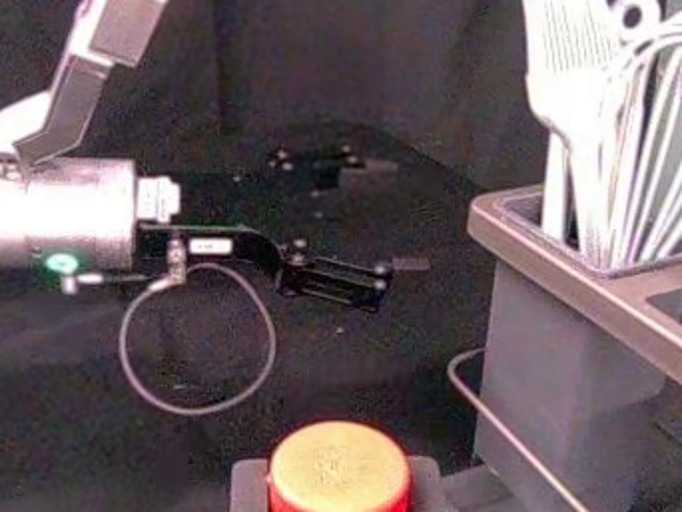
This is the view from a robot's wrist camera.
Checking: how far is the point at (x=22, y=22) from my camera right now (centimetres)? 72.7cm
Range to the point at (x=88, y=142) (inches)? 31.5in
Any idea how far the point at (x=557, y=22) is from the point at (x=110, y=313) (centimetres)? 35.7cm
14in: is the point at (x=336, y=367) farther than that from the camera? yes
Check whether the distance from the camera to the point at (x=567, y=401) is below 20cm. no
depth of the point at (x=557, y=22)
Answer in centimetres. 27.3cm
